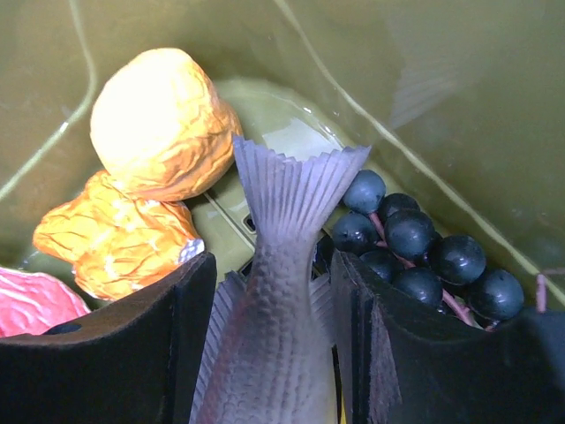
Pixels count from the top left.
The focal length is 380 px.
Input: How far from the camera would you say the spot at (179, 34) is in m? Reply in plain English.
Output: The depth is 0.160 meters.
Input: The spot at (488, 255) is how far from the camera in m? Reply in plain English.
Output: Depth: 0.136 meters.
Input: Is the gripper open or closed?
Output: It is partly open.
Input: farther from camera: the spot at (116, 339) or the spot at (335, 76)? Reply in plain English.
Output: The spot at (335, 76) is deeper.
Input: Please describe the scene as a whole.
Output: A black gripper is positioned at the bottom of the view, with a grey fish between its fingers. Behind it is an olive-green surface that curves up around the objects. Crumpled orange items and part of a pink object lie to the left, while dark grapes on a stem lie to the right.
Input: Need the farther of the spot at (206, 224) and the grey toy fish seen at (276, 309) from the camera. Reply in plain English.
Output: That's the spot at (206, 224).
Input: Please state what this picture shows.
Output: The picture shows a grey fish, tail upward, between two black gripper fingers, with crumpled orange objects and a bunch of dark grapes nearby.
